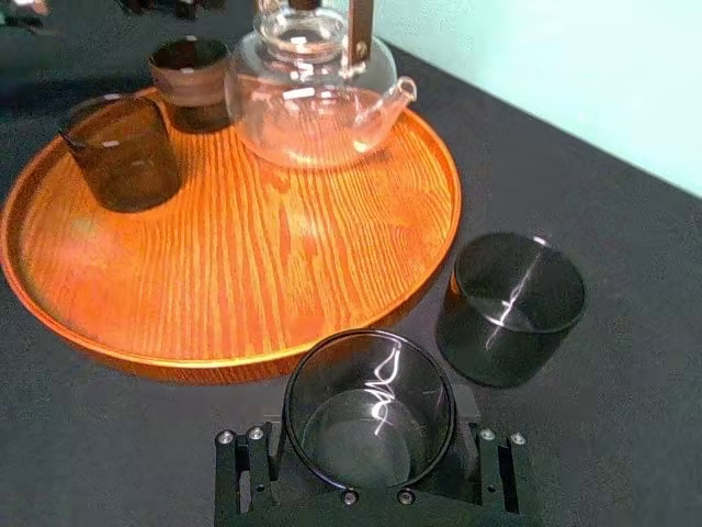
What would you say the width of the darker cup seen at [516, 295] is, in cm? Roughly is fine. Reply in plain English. The real width of the darker cup seen at [516, 295] is roughly 6 cm.
